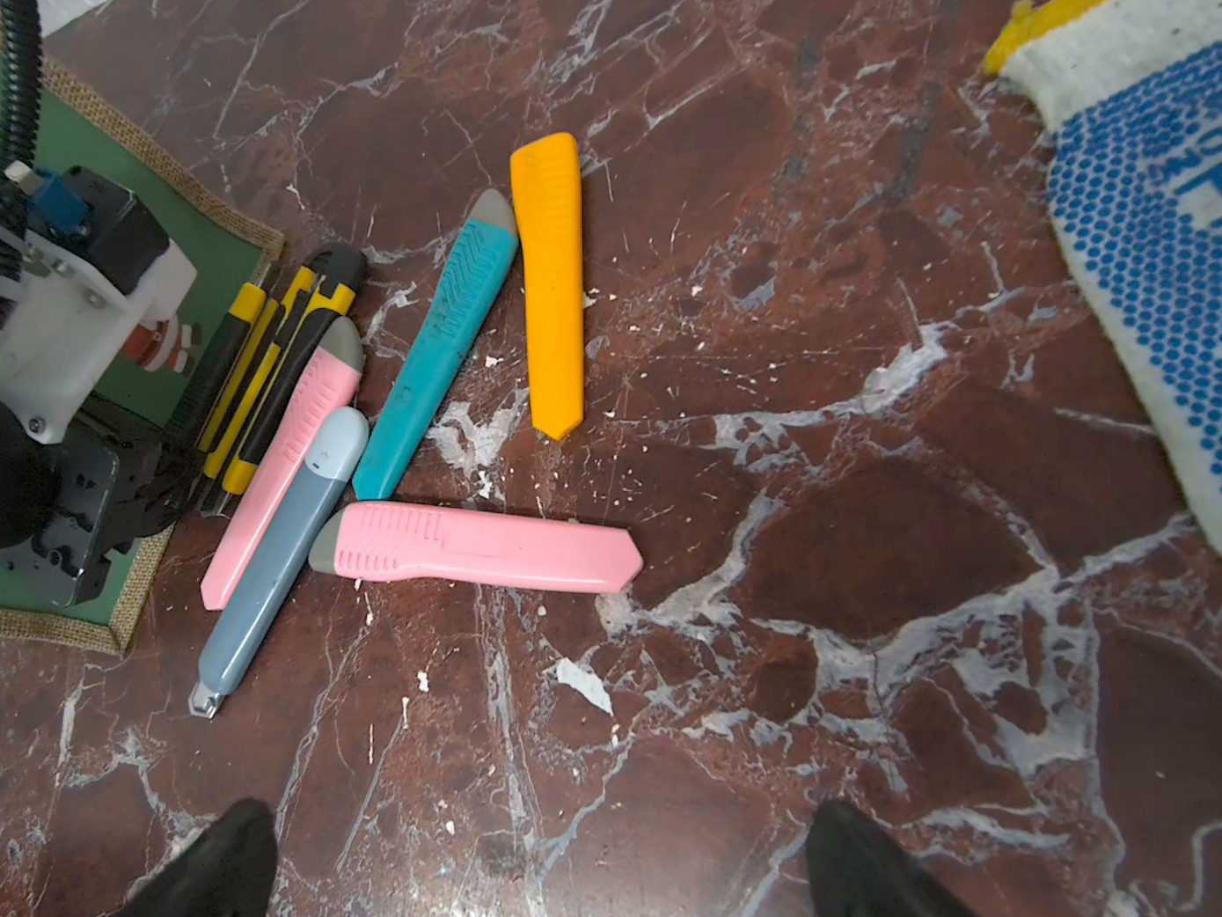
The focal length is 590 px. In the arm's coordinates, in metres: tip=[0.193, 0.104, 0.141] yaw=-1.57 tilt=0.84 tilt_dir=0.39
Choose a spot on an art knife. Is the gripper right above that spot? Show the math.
Art knife: pixel (240, 309)
Where the gripper would land: (686, 745)
Offset right in the image: about -0.223 m
Offset up in the image: about 0.203 m
Image right, in the arm's axes = (cos(yaw), sin(yaw)) = (cos(-1.57), sin(-1.57)) = (0.001, -1.000)
Image up, in the arm's axes = (-sin(yaw), cos(yaw)) = (1.000, 0.001)
Move = offset right * image right + offset up * image up = -0.223 * (0.001, -1.000) + 0.203 * (1.000, 0.001) = (0.203, 0.223) m
Goal = tip + move = (0.193, 0.104) + (0.203, 0.223) = (0.396, 0.327) m
Length of the move = sqrt(0.203^2 + 0.223^2) = 0.302 m
Lined up (within 0.02 m)? 0.302 >= 0.02, so no
